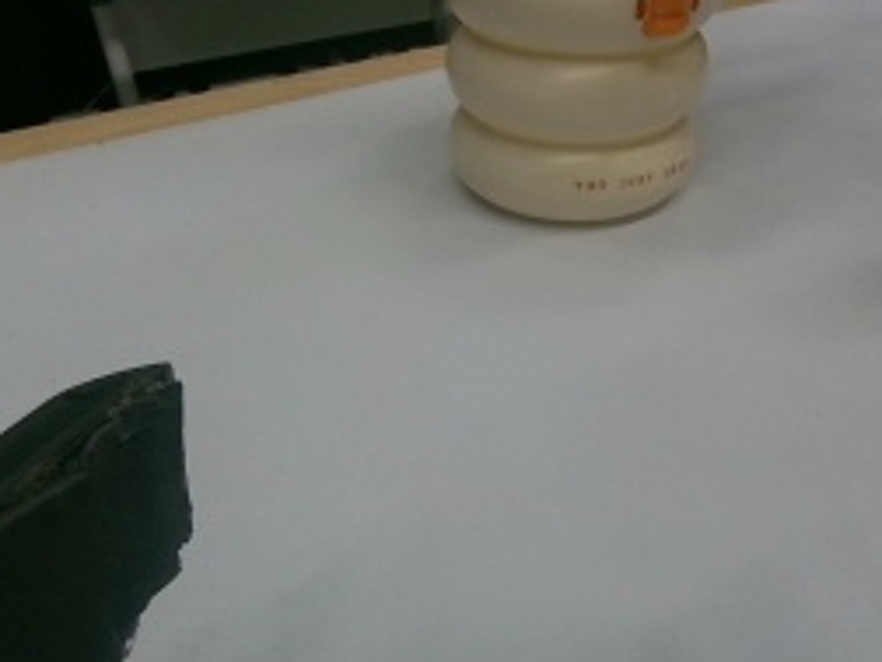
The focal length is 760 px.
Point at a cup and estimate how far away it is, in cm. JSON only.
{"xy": [579, 99], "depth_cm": 26.6}
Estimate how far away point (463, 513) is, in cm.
19.3
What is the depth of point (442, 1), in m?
1.782
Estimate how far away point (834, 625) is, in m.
0.168
